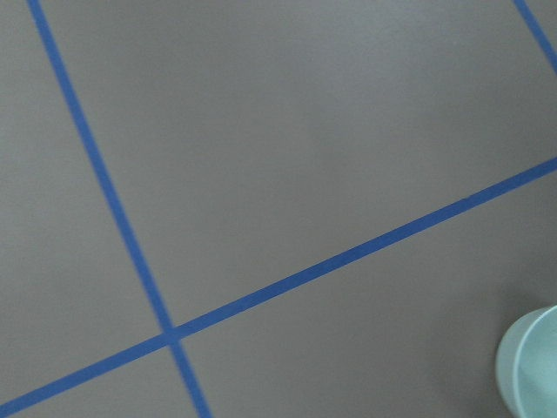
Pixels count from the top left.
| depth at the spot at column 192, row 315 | 31.6 cm |
